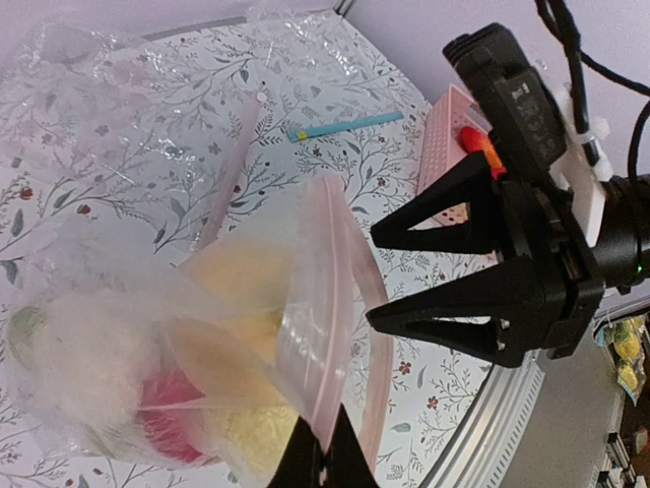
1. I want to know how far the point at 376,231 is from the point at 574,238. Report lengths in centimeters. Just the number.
10.7
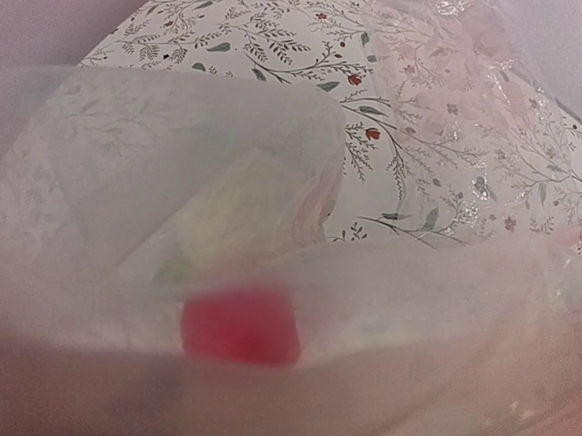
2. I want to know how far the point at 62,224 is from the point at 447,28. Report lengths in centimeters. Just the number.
51.8
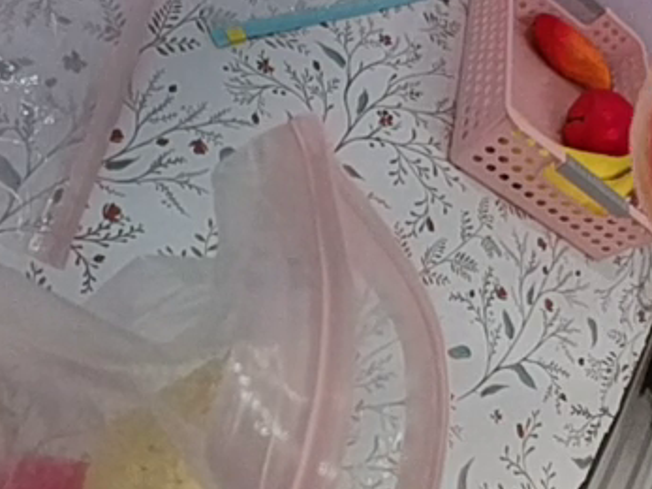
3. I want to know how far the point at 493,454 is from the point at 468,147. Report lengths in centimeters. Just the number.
23.6
